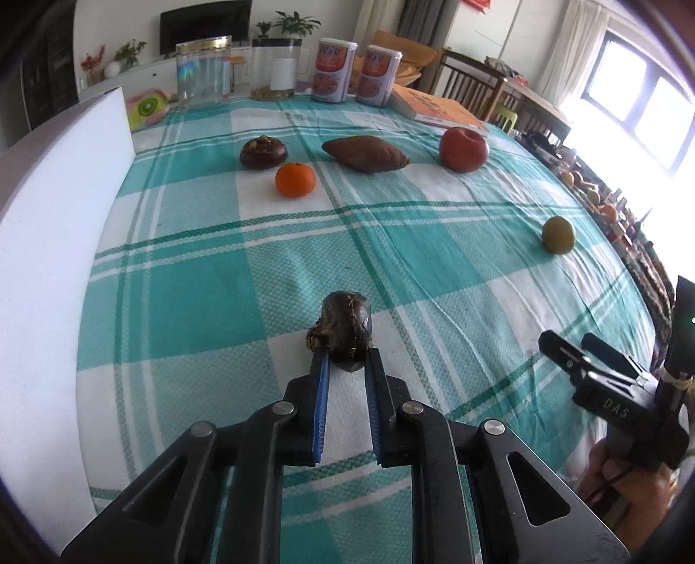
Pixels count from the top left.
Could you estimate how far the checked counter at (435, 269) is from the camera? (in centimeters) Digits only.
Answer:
20.2
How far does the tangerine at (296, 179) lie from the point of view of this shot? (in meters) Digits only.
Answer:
0.202
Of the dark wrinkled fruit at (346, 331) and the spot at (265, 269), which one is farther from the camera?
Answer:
spot at (265, 269)
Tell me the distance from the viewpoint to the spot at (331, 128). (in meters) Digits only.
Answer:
0.313
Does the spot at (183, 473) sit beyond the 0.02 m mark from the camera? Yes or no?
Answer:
yes
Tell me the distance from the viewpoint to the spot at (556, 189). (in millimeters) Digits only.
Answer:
417
